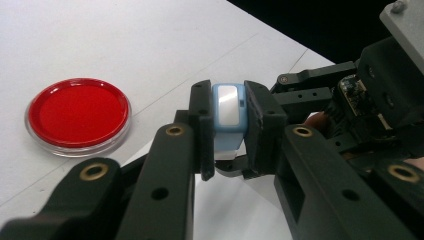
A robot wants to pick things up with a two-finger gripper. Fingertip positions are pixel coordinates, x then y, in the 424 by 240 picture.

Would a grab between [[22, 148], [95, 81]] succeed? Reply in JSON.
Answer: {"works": true}

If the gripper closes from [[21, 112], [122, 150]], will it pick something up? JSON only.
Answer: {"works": true}

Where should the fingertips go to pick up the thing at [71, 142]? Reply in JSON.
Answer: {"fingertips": [[20, 128], [135, 109]]}

